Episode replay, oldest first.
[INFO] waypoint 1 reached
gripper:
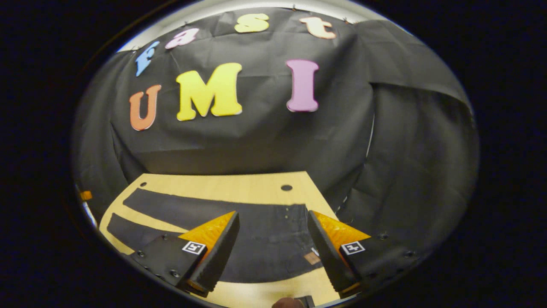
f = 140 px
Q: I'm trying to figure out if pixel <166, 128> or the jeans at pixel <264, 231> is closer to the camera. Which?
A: The jeans at pixel <264, 231>.
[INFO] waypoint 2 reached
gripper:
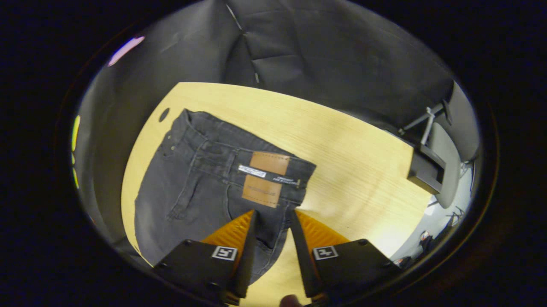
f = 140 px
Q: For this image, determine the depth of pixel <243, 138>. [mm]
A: About 176 millimeters.
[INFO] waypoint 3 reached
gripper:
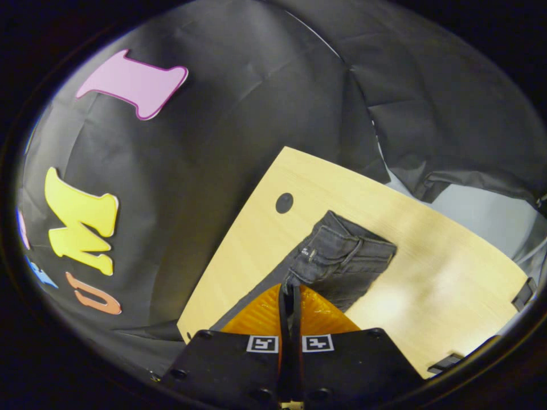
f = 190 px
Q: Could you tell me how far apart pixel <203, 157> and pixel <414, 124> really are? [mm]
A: About 785 millimeters.
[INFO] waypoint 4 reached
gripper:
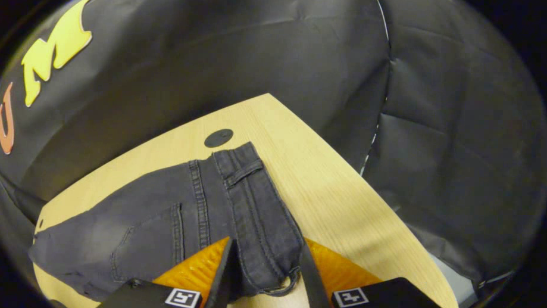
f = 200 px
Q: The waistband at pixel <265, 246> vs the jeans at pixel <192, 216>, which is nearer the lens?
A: The waistband.
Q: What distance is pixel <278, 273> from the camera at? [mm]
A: About 104 millimeters.
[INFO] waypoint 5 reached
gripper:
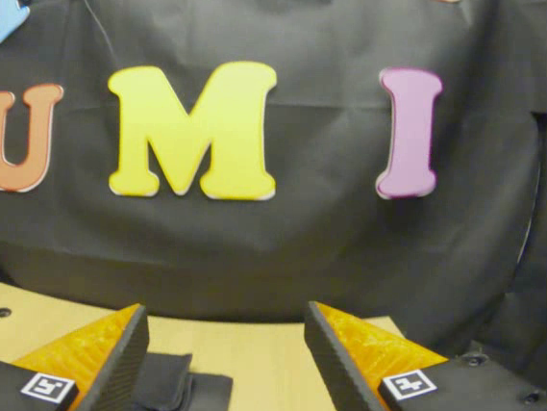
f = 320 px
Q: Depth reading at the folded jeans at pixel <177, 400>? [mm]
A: About 417 millimeters.
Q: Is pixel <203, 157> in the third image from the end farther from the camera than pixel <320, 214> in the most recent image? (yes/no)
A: No.
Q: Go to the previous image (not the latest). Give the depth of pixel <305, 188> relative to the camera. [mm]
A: About 176 millimeters.
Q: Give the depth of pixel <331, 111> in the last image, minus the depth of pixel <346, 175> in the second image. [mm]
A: 450 millimeters.
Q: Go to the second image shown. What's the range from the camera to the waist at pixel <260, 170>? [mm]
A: About 147 millimeters.
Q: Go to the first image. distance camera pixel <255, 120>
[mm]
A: About 613 millimeters.
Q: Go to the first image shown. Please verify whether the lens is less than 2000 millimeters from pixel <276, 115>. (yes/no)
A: Yes.
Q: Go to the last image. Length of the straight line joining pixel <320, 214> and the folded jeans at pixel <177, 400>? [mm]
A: About 490 millimeters.
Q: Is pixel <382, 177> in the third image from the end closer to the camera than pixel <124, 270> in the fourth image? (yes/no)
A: No.
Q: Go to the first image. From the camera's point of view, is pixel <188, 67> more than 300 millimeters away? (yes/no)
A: Yes.
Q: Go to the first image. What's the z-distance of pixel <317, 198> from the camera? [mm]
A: About 541 millimeters.
